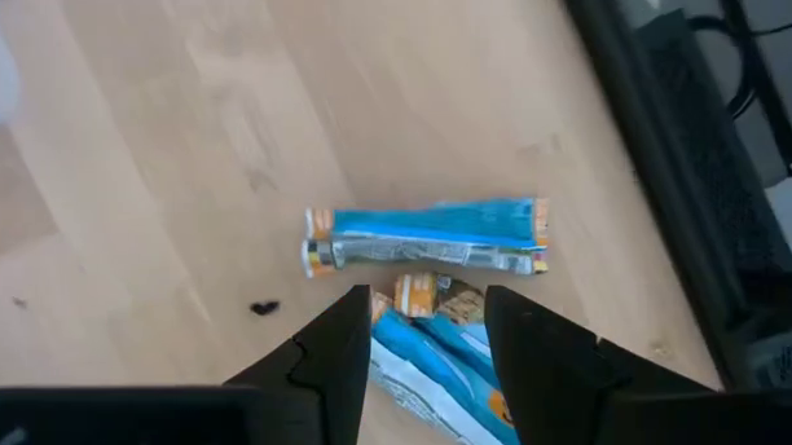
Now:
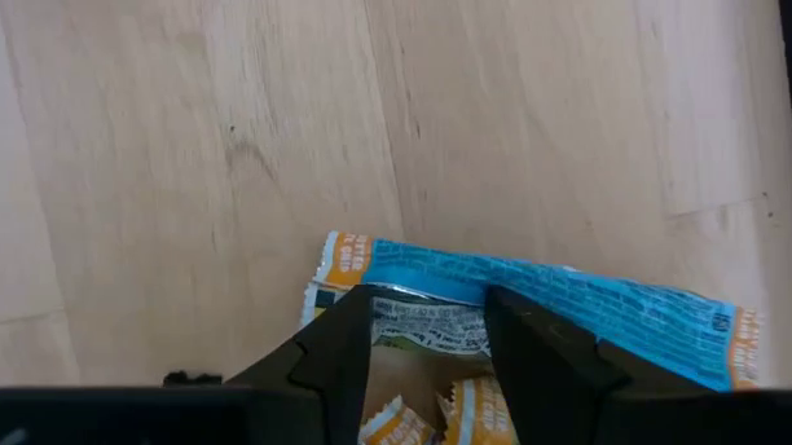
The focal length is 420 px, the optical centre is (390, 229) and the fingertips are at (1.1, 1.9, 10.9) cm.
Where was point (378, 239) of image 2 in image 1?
[336, 210]
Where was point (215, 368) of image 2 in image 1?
[273, 296]
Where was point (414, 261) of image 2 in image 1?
[361, 218]
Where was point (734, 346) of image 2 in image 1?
[535, 220]
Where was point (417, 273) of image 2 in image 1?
[363, 224]
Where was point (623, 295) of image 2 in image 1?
[473, 210]
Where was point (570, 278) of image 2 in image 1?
[445, 209]
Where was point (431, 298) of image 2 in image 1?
[373, 235]
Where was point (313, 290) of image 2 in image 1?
[306, 243]
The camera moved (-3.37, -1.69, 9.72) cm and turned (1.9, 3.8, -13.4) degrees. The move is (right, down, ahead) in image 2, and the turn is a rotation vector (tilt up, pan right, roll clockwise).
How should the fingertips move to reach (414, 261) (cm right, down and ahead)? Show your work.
In image 1: (361, 218)
Lens distortion: small
Without the rotation = (361, 218) rotated by (-1.9, -3.8, 13.4) degrees = (335, 222)
Parallax in x = 335 − 414 = -79 px
Pixels from centre = 335 − 390 = -55 px
Depth = (focal length × move right − pixels from centre × move ahead) / parallax = (420 × (-3.37) − (-55) × 9.72) / (-79) = (-1415.4 − (-534.6)) / (-79) = -880.8 / (-79) = 11.1 cm
Right of the camera = (x − centre x) × depth / focal length = (414 − 390) × 11.1 / 420 = 0.6 cm
Down from the camera = (y − centre y) × depth / focal length = (261 − 229) × 11.1 / 420 = 0.8 cm
Offset = (right, down, depth) − fingertips = (0.6, 0.8, 11.1) − (1.1, 1.9, 10.9) = (-0.5, -1.1, 0.2) cm
Between the fingers? maybe
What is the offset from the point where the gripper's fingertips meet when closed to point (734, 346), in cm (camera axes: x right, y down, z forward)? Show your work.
In image 1: (535, 220)
Lens distortion: small
Without the rotation = (535, 220) rotated by (-1.9, -3.8, 13.4) degrees = (501, 264)
Parallax in x = 501 − 734 = -233 px
Pixels from centre = 501 − 390 = 111 px
Depth = (focal length × move right − pixels from centre × move ahead) / parallax = (420 × (-3.37) − 111 × 9.72) / (-233) = (-1415.4 − 1078.92) / (-233) = -2494.32 / (-233) = 10.7 cm
Right of the camera = (x − centre x) × depth / focal length = (734 − 390) × 10.7 / 420 = 8.8 cm
Down from the camera = (y − centre y) × depth / focal length = (346 − 229) × 10.7 / 420 = 3.0 cm
Offset = (right, down, depth) − fingertips = (8.8, 3.0, 10.7) − (1.1, 1.9, 10.9) = (7.7, 1.1, -0.2) cm
Between the fingers? no
